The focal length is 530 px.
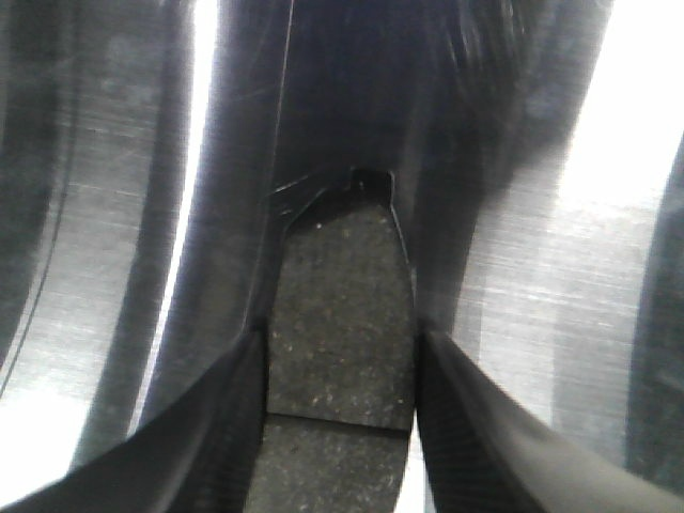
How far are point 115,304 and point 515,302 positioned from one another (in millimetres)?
100

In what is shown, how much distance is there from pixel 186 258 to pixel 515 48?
9.3 centimetres

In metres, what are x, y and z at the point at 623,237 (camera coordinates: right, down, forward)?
(0.068, 0.000, 0.128)

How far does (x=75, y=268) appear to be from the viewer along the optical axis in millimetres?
132

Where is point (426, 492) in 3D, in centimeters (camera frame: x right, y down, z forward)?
(2.3, 7.0, 14.6)

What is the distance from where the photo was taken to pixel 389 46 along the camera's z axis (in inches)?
4.84

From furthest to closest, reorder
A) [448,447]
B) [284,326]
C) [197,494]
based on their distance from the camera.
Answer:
1. [284,326]
2. [448,447]
3. [197,494]

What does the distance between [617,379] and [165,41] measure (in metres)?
0.137

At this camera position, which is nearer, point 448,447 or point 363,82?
point 448,447

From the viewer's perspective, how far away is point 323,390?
0.114 m

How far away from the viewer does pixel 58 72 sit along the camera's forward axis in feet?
0.410

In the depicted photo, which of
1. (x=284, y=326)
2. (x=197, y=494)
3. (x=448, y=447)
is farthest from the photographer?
(x=284, y=326)

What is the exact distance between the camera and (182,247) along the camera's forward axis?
132mm

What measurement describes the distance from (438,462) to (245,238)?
0.066 m

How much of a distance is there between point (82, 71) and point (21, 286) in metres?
0.056

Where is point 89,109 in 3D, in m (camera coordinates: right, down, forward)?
(-0.060, -0.030, 0.126)

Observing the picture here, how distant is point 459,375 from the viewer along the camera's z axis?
9.6 centimetres

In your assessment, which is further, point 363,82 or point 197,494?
point 363,82

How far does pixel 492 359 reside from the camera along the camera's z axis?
13.3cm

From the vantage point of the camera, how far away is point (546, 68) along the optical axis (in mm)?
125

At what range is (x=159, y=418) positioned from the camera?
0.263ft

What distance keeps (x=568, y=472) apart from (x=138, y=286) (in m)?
0.105
